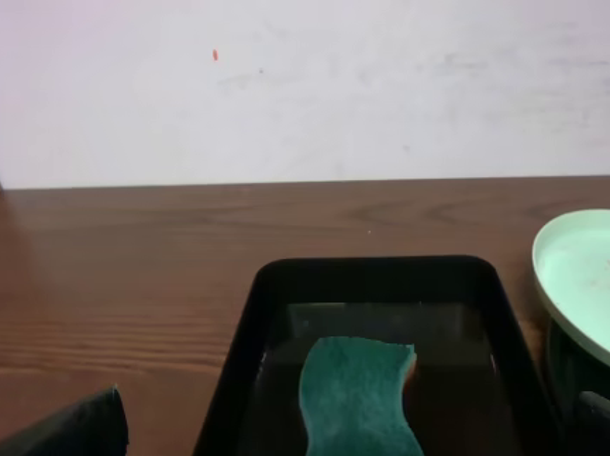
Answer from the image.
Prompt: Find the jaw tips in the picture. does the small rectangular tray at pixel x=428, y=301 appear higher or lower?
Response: The small rectangular tray at pixel x=428, y=301 is higher in the picture.

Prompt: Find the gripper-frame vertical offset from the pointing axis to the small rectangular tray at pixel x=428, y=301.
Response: It's 13.1 cm down in the gripper's frame.

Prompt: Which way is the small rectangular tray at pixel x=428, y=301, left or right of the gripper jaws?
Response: The answer is right.

